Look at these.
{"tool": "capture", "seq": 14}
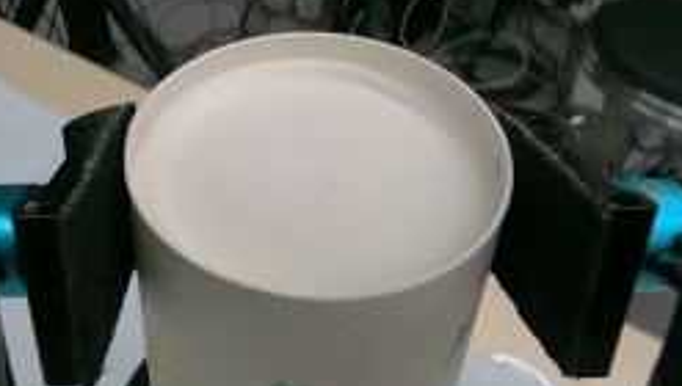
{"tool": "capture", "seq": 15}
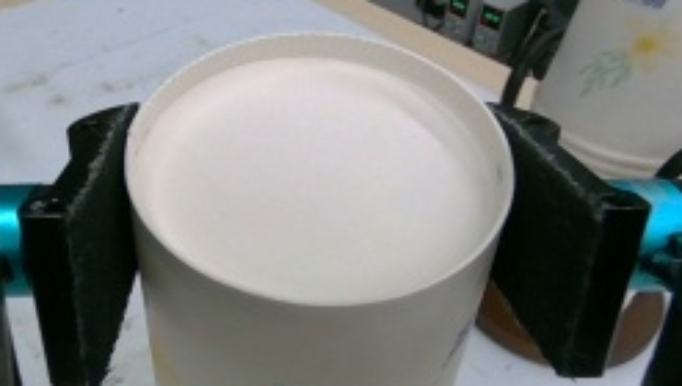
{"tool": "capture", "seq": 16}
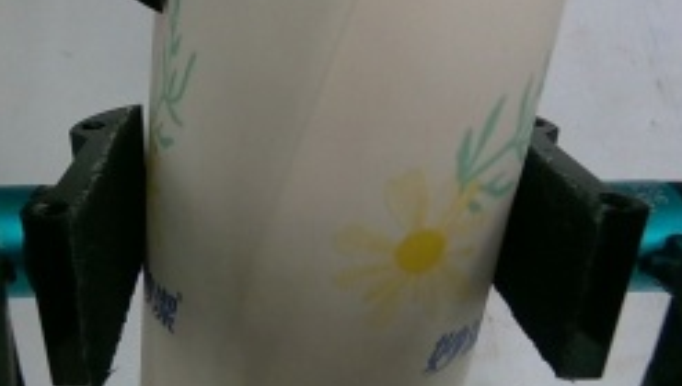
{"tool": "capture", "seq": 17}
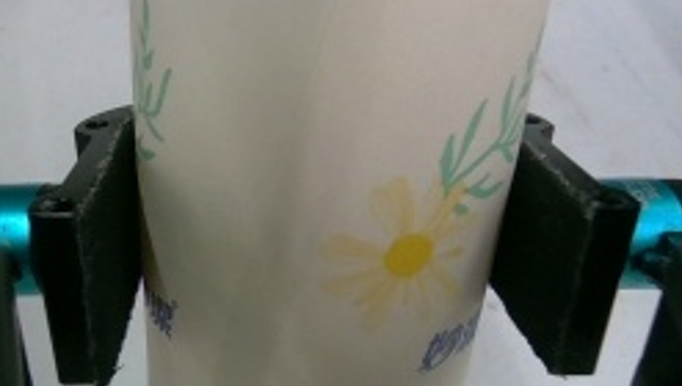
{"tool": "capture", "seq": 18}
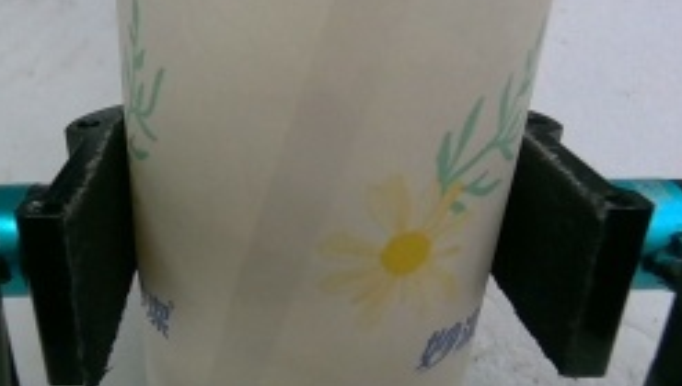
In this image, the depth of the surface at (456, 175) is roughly 7.3 centimeters.
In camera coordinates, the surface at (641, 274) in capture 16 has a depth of 7.9 centimeters.
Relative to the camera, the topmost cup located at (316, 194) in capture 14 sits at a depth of 8.6 centimeters.
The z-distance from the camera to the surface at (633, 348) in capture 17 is 22.0 centimeters.
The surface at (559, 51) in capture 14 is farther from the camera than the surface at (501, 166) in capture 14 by 156.9 centimeters.
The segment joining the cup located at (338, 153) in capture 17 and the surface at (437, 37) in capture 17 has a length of 1.5 centimeters.
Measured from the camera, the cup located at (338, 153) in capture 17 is 6.3 centimeters away.
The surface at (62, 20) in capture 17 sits 23.6 centimeters from the camera.
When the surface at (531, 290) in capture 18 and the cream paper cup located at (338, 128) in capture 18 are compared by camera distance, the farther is the surface at (531, 290) in capture 18.
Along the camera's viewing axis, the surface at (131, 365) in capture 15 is 27.5 centimeters out.
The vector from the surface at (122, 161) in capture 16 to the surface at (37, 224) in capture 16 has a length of 2.0 centimeters.
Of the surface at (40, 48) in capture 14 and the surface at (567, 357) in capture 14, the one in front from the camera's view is the surface at (567, 357) in capture 14.
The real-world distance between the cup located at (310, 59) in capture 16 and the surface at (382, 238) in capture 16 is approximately 2.1 centimeters.
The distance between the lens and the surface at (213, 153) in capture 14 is 8.8 centimeters.
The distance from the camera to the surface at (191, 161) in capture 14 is 8.7 centimeters.
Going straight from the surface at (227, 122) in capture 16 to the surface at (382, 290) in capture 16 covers 2.5 centimeters.
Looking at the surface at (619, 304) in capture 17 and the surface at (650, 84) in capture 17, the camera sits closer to the surface at (619, 304) in capture 17.
